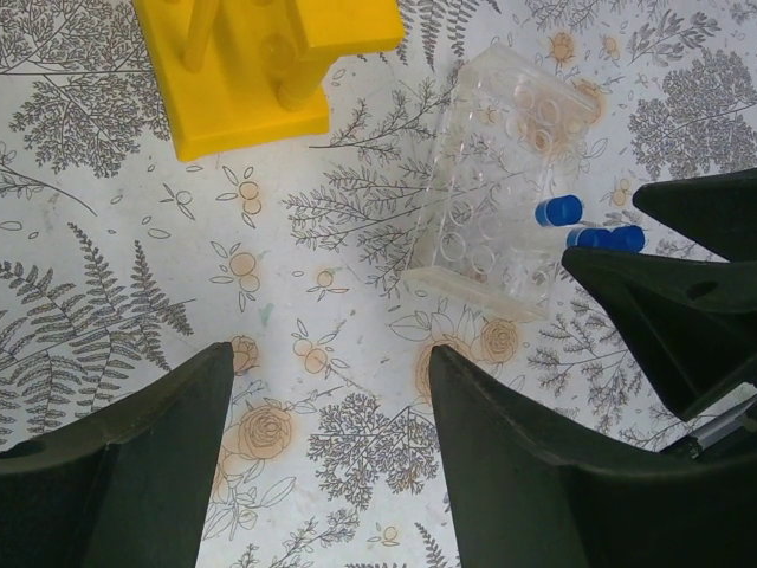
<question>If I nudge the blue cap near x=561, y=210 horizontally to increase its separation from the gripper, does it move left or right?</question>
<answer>Right</answer>
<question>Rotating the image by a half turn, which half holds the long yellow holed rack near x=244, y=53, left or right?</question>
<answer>Right</answer>
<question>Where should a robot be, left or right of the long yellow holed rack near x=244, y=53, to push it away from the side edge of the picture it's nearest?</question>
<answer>Left</answer>
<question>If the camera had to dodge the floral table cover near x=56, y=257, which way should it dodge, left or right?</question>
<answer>Right</answer>
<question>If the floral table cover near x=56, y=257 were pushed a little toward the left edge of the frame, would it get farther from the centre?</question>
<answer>Yes</answer>
